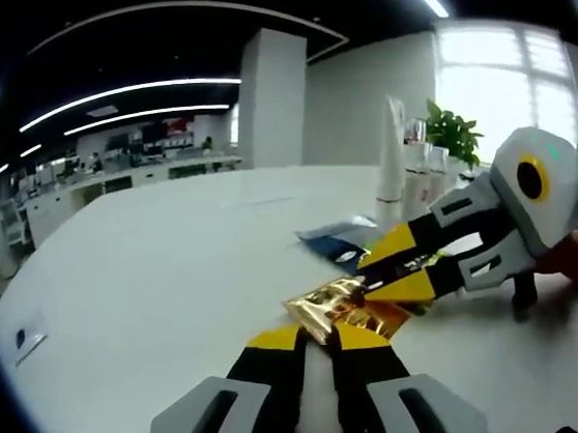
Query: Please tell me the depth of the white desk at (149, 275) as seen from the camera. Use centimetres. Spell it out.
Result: Eighteen centimetres
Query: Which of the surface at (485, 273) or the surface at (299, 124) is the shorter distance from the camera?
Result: The surface at (485, 273)
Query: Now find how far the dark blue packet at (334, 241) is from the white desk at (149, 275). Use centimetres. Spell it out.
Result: Nineteen centimetres
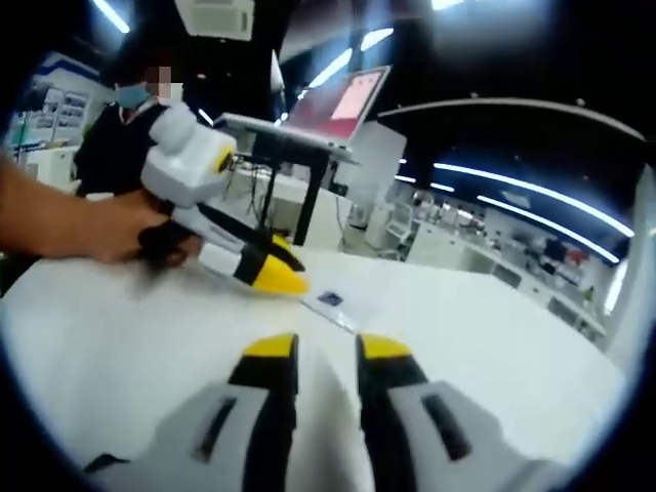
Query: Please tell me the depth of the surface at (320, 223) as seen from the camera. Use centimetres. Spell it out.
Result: One hundred eighty-five centimetres
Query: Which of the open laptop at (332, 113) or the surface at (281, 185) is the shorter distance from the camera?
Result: The open laptop at (332, 113)
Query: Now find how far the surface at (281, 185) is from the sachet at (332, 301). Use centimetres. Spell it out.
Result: One hundred fifty-eight centimetres
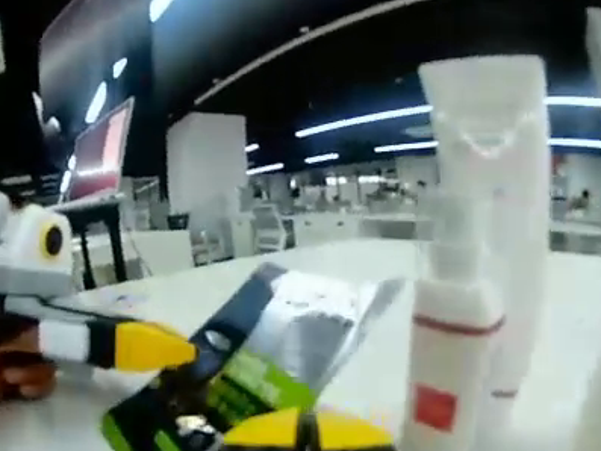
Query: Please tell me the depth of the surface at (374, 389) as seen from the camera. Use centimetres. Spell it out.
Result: Eighteen centimetres
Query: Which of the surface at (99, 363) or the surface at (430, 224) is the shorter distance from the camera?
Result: The surface at (430, 224)
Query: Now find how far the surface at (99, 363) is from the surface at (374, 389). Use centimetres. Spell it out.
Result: Seventeen centimetres
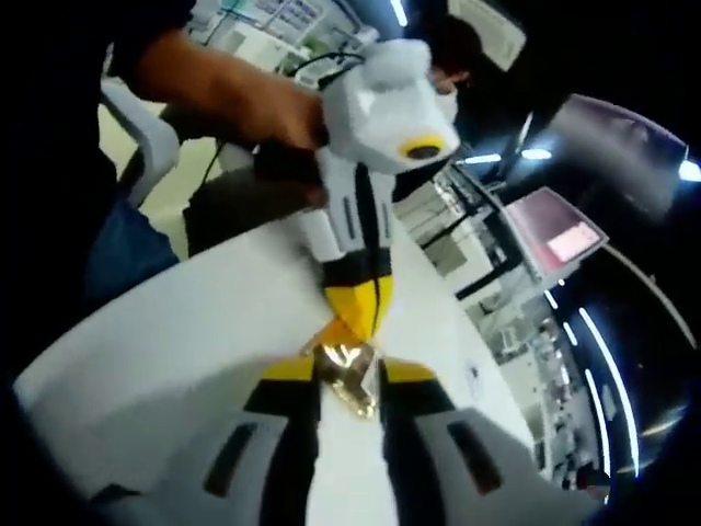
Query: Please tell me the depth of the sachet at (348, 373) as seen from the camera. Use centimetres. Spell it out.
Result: Fourteen centimetres
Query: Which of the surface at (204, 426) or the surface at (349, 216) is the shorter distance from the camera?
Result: The surface at (204, 426)
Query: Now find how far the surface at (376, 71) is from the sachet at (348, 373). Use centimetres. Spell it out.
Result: Eighteen centimetres
